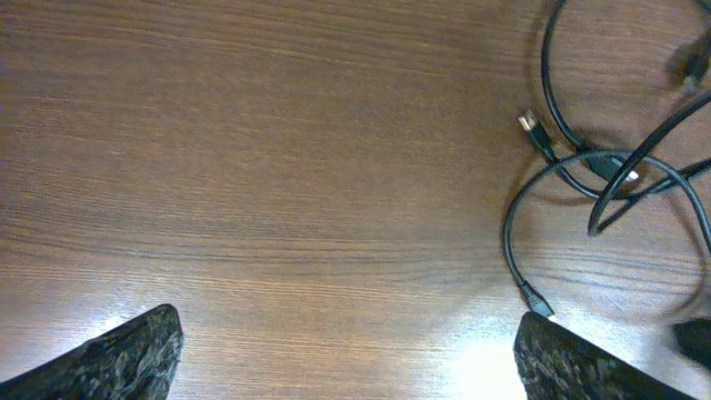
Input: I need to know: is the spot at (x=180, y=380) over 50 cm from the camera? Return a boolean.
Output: False
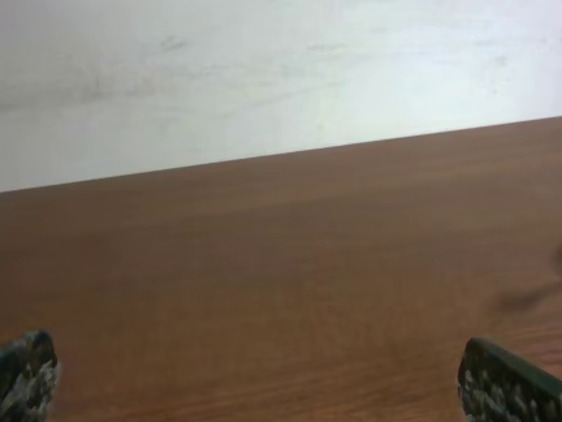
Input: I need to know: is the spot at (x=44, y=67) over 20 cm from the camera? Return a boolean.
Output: True
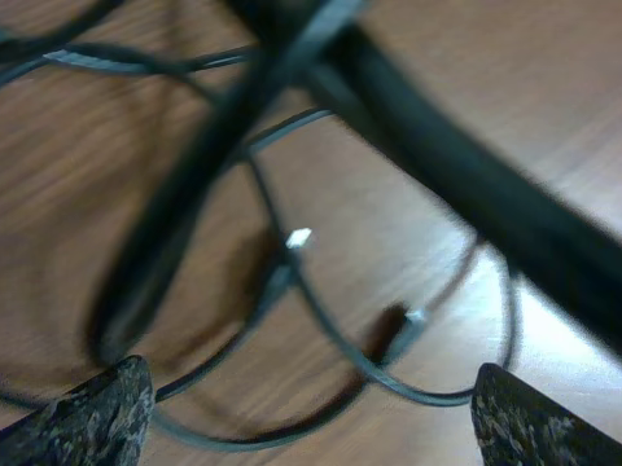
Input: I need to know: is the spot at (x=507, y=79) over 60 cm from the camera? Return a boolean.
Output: False
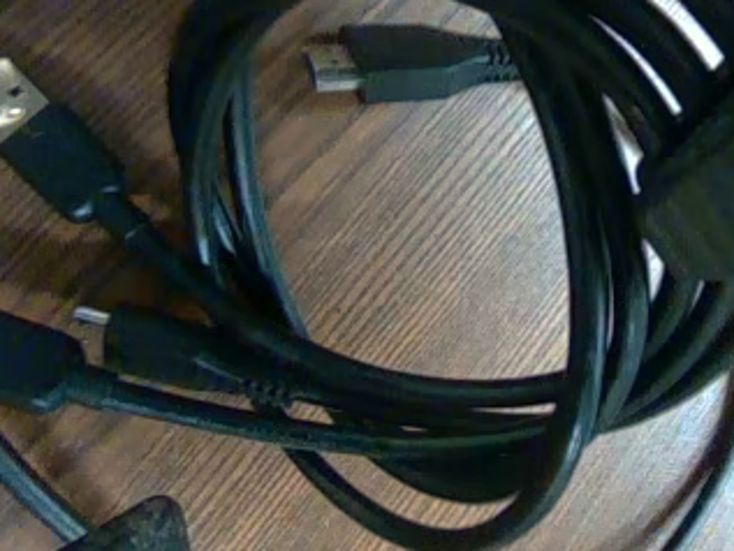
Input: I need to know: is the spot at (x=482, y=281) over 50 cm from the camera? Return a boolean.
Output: False
